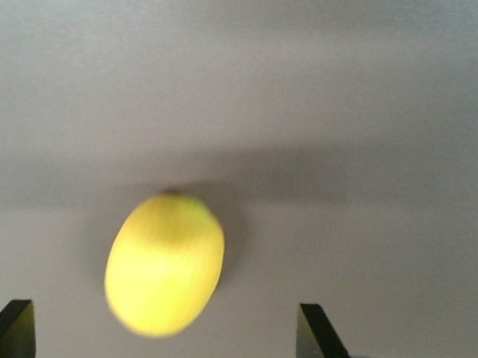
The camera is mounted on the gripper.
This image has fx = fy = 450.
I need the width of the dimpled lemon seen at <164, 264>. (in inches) 2.3 in.
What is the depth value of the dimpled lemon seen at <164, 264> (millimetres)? 229 mm.
